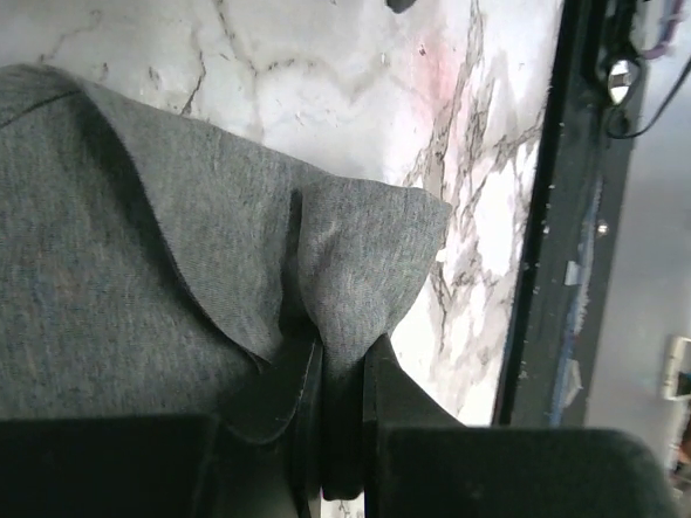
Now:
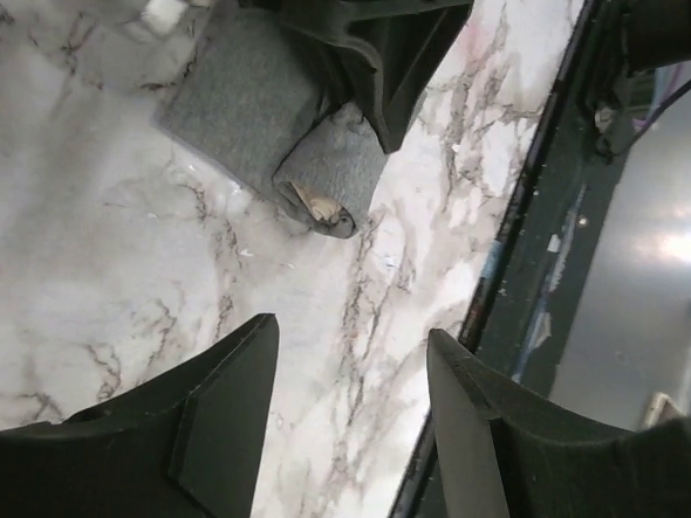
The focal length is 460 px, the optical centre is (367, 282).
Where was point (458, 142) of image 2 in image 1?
[444, 242]
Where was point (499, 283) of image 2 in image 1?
[518, 365]
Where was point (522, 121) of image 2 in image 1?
[521, 149]
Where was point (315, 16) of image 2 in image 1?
moved
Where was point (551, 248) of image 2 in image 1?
[569, 281]
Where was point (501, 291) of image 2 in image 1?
[522, 376]
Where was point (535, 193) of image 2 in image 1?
[545, 230]
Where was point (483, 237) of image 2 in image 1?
[494, 338]
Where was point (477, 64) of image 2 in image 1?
[449, 110]
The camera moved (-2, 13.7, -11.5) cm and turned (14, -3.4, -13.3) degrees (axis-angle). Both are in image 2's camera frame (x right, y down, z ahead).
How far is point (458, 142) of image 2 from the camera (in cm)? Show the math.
In image 1: (444, 242)
Lens distortion: small
With the camera's turn undone = (444, 242) rotated by (-14, 3.4, 13.3) degrees = (468, 377)
Disparity in y = 377 - 142 = 235 px
Pixels from centre = 377 - 282 = 95 px
Depth = (focal length * move down - pixels from centre * move ahead) / disparity = (460 * 13.7 - 95 * (-11.5)) / 235 = (6302 - (-1092.5)) / 235 = 7394.5 / 235 = 31.5 cm
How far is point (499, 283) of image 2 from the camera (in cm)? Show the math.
In image 1: (518, 365)
Lens distortion: small
With the camera's turn undone = (518, 365) rotated by (-14, 3.4, 13.3) degrees = (524, 532)
Disparity in y = 532 - 283 = 249 px
Pixels from centre = 532 - 282 = 250 px
Depth = (focal length * move down - pixels from centre * move ahead) / disparity = (460 * 13.7 - 250 * (-11.5)) / 249 = (6302 - (-2875)) / 249 = 9177 / 249 = 36.9 cm
